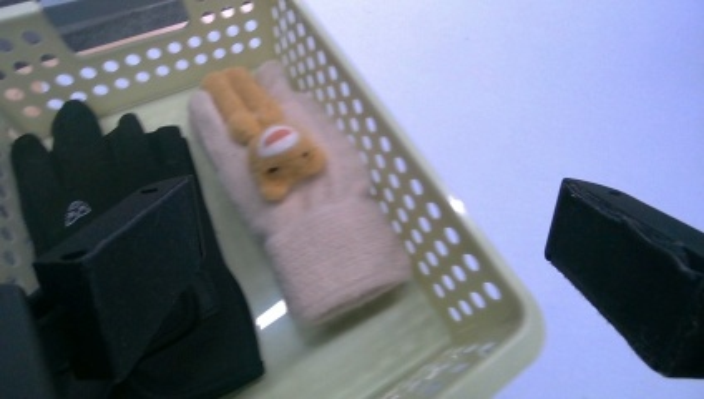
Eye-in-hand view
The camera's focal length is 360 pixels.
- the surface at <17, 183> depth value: 0.211 metres
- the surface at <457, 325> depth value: 0.200 metres
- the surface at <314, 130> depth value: 0.228 metres
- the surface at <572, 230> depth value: 0.081 metres
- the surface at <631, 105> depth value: 0.320 metres
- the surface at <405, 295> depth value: 0.221 metres
